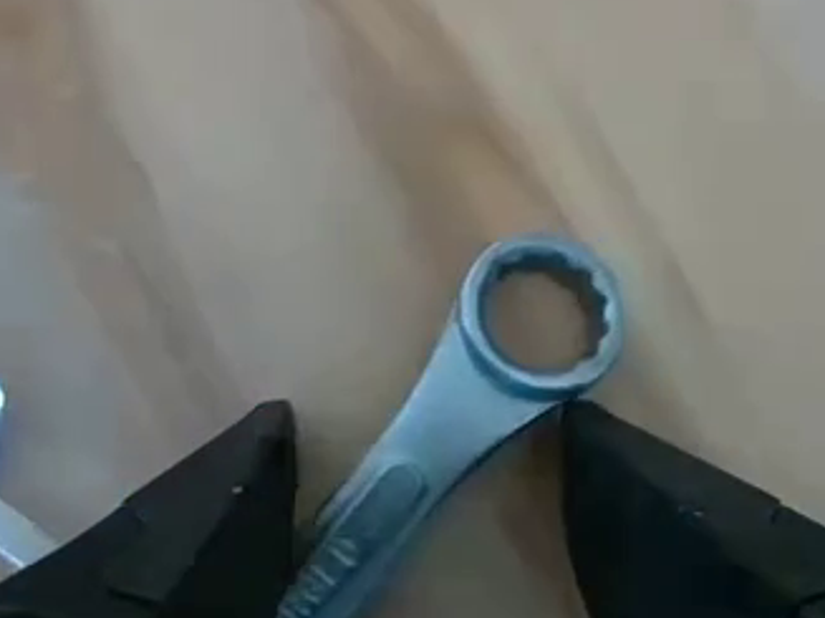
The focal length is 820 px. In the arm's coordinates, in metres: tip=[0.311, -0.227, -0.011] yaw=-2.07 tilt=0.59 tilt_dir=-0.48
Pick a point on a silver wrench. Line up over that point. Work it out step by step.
Silver wrench: pixel (533, 326)
Spot straight below the gripper: (436, 441)
Gap right in the picture: about 0.013 m
Gap up in the picture: about 0.015 m
Picture right, in the arm's axes = (cos(yaw), sin(yaw)) = (cos(-2.07), sin(-2.07)) = (-0.479, -0.878)
Picture up, in the arm's axes = (-sin(yaw), cos(yaw)) = (0.878, -0.479)
Move = gap right * picture right + gap up * picture up = 0.013 * (-0.479, -0.878) + 0.015 * (0.878, -0.479) = (0.007, -0.019) m
Goal = tip + move = (0.311, -0.227) + (0.007, -0.019) = (0.318, -0.246) m
Length of the move = sqrt(0.007^2 + (-0.019)^2) = 0.02025 m
Lined up already (within 0.02 m)? 0.02025 >= 0.02, so no
